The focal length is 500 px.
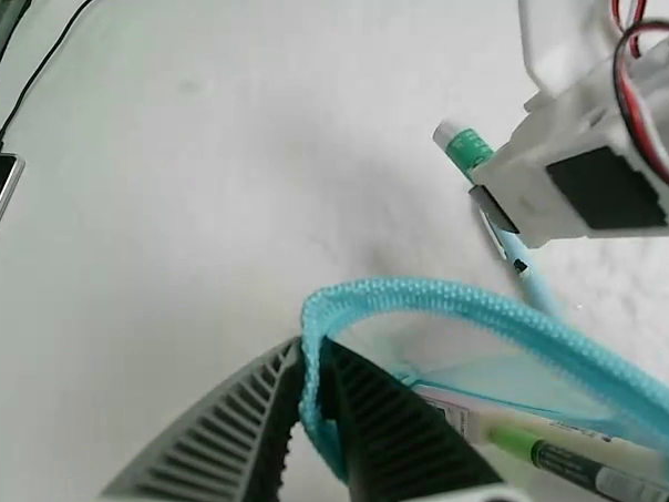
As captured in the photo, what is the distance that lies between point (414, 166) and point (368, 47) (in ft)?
0.273

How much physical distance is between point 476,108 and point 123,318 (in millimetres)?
250

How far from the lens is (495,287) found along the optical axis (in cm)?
28.8

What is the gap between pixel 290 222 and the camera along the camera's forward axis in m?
0.306

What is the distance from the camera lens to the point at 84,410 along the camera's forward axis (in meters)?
0.308

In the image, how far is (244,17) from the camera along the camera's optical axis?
330mm

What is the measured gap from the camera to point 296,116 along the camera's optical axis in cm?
31.6

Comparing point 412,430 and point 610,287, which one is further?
point 610,287

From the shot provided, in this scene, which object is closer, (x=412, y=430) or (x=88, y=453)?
(x=412, y=430)

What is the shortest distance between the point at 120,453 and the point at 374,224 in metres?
0.202

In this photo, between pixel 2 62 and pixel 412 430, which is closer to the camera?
pixel 412 430

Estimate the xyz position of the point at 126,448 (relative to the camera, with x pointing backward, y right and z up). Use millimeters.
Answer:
(-299, -122, -116)

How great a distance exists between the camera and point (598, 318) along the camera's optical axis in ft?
0.897

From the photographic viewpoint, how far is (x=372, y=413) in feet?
0.335

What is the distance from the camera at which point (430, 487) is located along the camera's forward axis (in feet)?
0.272

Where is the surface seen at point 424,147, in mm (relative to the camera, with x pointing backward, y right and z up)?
(-303, 54, 62)

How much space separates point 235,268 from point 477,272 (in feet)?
0.469
